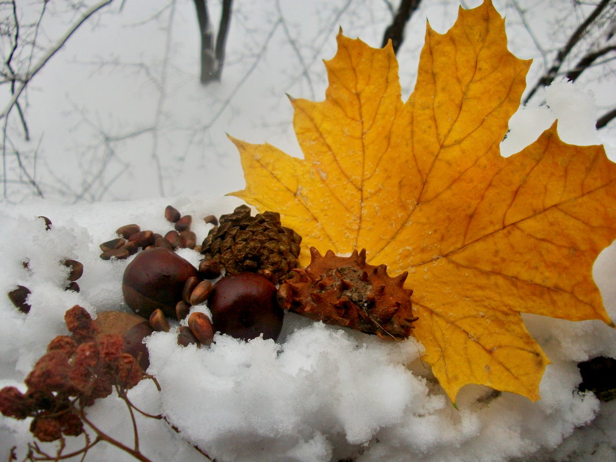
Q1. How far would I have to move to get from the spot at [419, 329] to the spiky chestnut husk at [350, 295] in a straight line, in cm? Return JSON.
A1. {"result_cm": 3.1}

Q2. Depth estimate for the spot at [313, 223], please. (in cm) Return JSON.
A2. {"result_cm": 27.6}

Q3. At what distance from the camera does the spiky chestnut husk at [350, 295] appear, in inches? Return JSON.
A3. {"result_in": 9.5}

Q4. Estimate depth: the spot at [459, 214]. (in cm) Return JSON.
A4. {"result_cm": 25.0}

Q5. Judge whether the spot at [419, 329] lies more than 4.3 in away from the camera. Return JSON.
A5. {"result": true}

